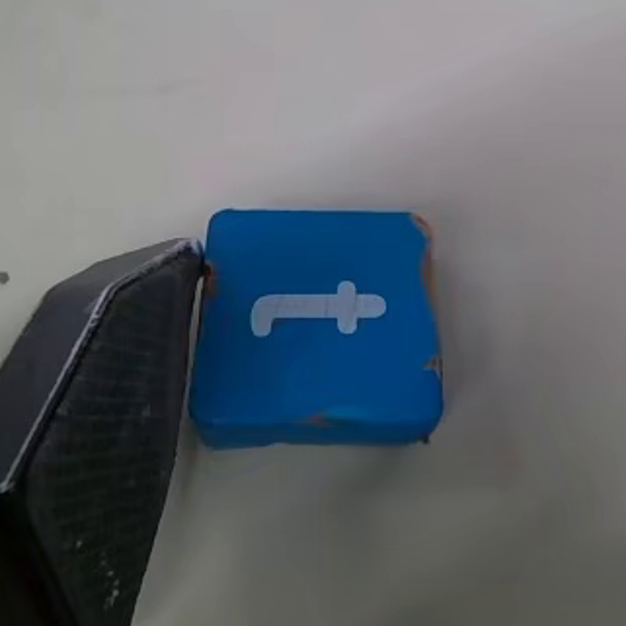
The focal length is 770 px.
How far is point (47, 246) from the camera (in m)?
0.113
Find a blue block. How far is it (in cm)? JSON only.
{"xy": [316, 328], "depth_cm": 9.7}
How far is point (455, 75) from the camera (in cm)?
13.2
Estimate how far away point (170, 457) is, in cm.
8.1
